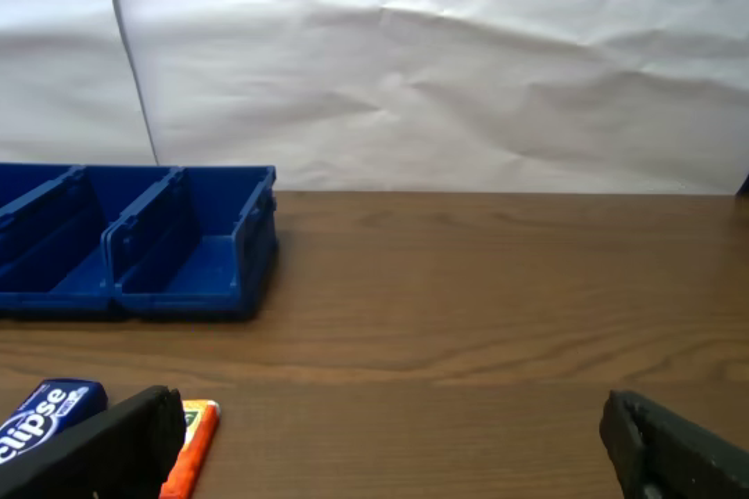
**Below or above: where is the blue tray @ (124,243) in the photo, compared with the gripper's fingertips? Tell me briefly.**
The blue tray @ (124,243) appears above the gripper's fingertips in the photo.

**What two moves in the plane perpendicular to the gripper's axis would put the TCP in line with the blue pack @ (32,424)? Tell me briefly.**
About 8.1in to the left and 5.1in down.

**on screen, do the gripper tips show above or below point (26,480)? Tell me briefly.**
The gripper tips appear above point (26,480) in the image.

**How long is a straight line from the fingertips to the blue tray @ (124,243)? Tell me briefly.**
approx 13.0in

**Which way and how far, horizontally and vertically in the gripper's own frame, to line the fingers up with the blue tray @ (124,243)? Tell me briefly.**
The gripper should go 8.5in to the left and 3.3in down.

